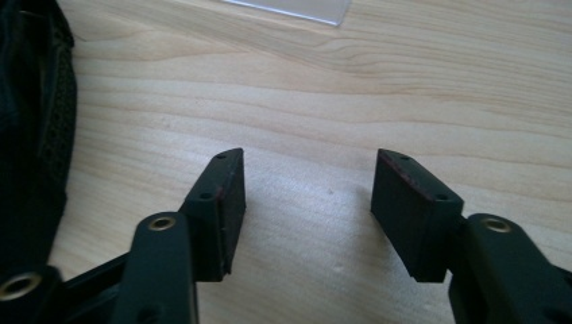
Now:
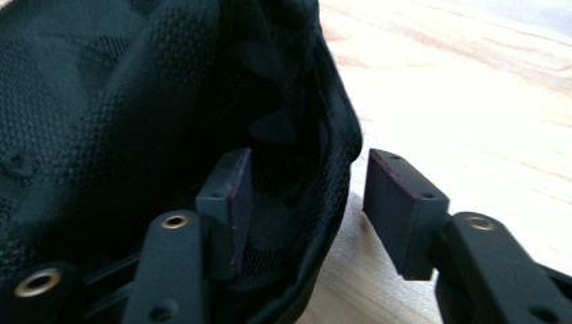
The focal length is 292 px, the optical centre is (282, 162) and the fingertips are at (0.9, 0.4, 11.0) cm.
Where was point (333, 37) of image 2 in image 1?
[116, 35]
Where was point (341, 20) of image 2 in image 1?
[126, 19]
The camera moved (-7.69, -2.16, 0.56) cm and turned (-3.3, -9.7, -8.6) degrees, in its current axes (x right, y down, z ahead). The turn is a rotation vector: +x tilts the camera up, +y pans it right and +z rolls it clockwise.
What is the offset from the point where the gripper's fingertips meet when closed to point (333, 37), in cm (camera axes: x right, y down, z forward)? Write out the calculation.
In image 1: (116, 35)
Lens distortion: small
Without the rotation = (116, 35) rotated by (3.3, 9.7, 8.6) degrees = (193, 5)
Parallax in x = 193 - 333 = -140 px
Pixels from centre = 193 - 282 = -89 px
Depth = (focal length × move right - pixels from centre × move ahead) / parallax = (292 × (-7.69) - (-89) × 0.56) / (-140) = (-2245.48 - (-49.84)) / (-140) = -2195.64 / (-140) = 15.7 cm
Right of the camera = (x - centre x) × depth / focal length = (333 - 282) × 15.7 / 292 = 2.7 cm
Down from the camera = (y - centre y) × depth / focal length = (37 - 162) × 15.7 / 292 = -6.7 cm
Offset = (right, down, depth) - fingertips = (2.7, -6.7, 15.7) - (0.9, 0.4, 11.0) = (1.8, -7.1, 4.7) cm
Between the fingers? no
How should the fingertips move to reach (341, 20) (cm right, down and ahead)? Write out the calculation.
In image 1: (126, 19)
Lens distortion: small
Without the rotation = (126, 19) rotated by (3.3, 9.7, 8.6) degrees = (204, -10)
Parallax in x = 204 - 341 = -137 px
Pixels from centre = 204 - 282 = -78 px
Depth = (focal length × move right - pixels from centre × move ahead) / parallax = (292 × (-7.69) - (-78) × 0.56) / (-137) = (-2245.48 - (-43.68)) / (-137) = -2201.8 / (-137) = 16.1 cm
Right of the camera = (x - centre x) × depth / focal length = (341 - 282) × 16.1 / 292 = 3.3 cm
Down from the camera = (y - centre y) × depth / focal length = (20 - 162) × 16.1 / 292 = -7.8 cm
Offset = (right, down, depth) - fingertips = (3.3, -7.8, 16.1) - (0.9, 0.4, 11.0) = (2.4, -8.2, 5.1) cm
Between the fingers? no
